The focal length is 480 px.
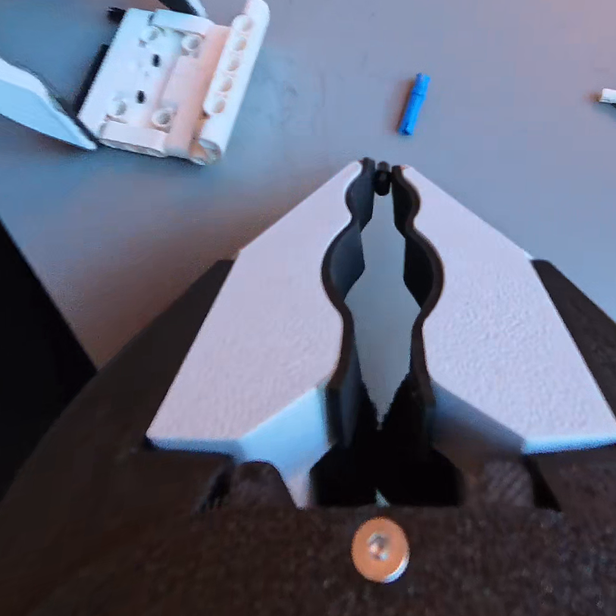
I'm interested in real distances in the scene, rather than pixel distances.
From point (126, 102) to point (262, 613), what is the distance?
170 mm

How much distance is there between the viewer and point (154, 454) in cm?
7.2

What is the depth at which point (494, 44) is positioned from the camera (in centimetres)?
16.3

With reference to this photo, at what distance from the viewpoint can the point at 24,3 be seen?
193 mm

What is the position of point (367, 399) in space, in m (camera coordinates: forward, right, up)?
(0.157, 0.020, -0.027)

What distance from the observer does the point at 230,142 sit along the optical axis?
0.573 feet

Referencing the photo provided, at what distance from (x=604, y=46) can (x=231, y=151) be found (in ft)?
0.493

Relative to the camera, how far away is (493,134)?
0.524 ft

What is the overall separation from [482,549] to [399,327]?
109 mm

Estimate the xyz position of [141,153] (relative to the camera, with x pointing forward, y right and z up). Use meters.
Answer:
(0.178, -0.058, 0.058)

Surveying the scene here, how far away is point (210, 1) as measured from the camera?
182 millimetres

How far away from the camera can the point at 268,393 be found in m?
0.075

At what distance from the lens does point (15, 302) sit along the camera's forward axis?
0.653ft

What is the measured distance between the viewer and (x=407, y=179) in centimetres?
11.7

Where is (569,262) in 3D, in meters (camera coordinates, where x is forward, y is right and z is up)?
(0.152, 0.090, 0.015)

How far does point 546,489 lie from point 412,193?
0.237 feet
